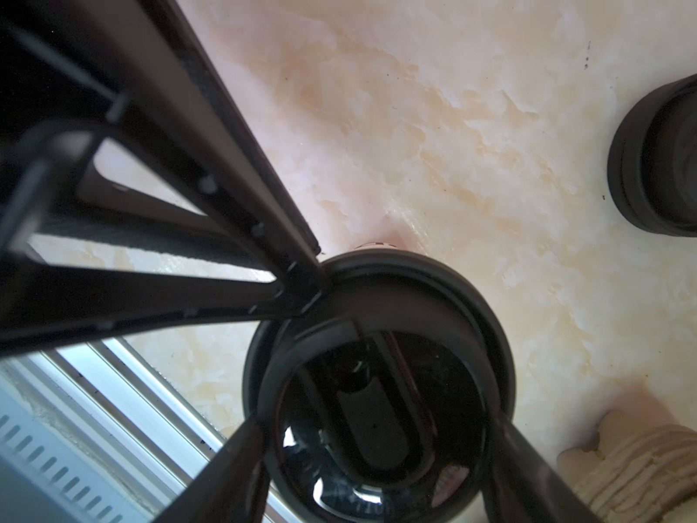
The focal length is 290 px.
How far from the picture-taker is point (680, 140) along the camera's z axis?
14.1 centimetres

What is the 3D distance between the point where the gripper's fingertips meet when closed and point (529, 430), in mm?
191

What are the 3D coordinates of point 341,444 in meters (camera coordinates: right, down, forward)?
(-0.002, 0.047, 0.083)

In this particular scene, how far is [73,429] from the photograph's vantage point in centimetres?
24.0

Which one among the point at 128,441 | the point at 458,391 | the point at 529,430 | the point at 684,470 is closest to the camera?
the point at 458,391

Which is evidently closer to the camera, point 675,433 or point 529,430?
point 675,433

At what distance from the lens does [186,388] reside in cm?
22.9

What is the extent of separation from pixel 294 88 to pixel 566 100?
16.9cm

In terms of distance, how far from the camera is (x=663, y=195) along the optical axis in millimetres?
151

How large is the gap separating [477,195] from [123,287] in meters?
0.18

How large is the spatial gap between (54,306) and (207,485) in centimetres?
4.5

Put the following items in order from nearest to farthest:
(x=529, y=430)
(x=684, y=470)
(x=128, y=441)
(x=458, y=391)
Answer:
(x=458, y=391), (x=684, y=470), (x=529, y=430), (x=128, y=441)

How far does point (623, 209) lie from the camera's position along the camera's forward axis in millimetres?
173

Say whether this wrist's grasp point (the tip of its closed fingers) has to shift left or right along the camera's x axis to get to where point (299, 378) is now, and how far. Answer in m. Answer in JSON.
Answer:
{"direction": "left", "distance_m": 0.020}

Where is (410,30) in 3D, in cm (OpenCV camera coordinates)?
(3.8, -13.0, 16.8)

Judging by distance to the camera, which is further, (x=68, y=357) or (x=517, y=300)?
(x=68, y=357)

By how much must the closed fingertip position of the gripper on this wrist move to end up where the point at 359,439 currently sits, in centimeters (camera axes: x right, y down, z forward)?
(-0.4, -0.1, -1.3)

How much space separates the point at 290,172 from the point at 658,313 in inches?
10.63

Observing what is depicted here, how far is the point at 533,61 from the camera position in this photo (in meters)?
0.17

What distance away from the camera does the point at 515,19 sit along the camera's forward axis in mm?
161

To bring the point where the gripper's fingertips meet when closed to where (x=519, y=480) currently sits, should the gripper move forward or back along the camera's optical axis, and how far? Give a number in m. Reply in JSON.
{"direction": "back", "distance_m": 0.031}

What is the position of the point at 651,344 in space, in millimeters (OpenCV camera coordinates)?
(217, 56, 194)

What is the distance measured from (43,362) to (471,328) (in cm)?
29.7

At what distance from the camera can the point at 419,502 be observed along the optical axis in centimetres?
8.7

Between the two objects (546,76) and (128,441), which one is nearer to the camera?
(546,76)

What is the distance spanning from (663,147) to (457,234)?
12.0cm

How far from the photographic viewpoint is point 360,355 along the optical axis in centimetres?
7.9
